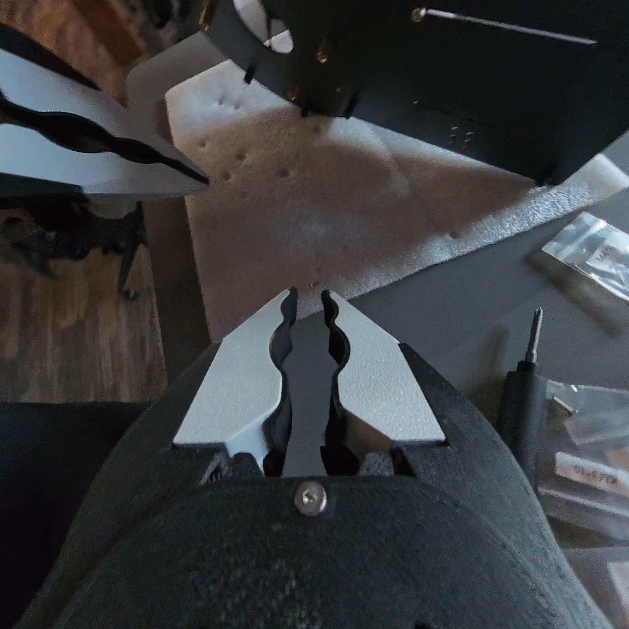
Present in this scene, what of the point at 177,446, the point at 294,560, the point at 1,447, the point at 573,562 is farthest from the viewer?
the point at 1,447

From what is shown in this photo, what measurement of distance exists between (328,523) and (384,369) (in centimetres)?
4.7

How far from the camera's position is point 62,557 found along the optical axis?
0.047 metres

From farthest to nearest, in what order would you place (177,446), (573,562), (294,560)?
1. (573,562)
2. (177,446)
3. (294,560)

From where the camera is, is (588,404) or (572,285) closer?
(588,404)

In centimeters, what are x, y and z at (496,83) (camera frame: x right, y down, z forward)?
(8.5, -10.8, 12.3)

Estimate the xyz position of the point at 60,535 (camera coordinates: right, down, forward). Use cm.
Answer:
(-13.4, 11.7, 14.0)

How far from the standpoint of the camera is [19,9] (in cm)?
325.7

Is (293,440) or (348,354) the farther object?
(293,440)

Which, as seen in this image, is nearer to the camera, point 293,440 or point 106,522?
point 106,522

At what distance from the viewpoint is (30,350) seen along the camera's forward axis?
163.0cm

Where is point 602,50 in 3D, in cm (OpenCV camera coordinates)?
(10.1, -9.3, 9.3)

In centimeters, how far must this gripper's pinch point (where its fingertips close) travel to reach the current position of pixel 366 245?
6.1

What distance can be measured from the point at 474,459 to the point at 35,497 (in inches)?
8.23

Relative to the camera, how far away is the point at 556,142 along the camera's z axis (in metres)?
0.138

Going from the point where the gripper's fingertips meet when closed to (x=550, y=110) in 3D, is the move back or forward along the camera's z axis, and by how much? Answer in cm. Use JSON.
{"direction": "back", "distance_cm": 3.0}

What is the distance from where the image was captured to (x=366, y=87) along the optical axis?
0.566 feet

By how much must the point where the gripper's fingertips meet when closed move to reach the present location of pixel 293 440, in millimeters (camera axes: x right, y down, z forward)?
(-11, 90, 6)

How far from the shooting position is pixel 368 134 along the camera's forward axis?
0.705 feet

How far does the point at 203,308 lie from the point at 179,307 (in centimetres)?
2.2

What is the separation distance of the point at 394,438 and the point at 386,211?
16.7 centimetres

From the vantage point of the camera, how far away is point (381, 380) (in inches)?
3.16

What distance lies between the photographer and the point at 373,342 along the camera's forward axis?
95 millimetres

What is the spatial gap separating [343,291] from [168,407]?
0.425 feet

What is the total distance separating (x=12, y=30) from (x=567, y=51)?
0.247 m

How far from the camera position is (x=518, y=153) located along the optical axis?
0.159m

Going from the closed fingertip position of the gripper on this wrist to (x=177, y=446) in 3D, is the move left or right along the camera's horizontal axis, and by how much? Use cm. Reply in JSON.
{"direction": "left", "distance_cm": 3.1}
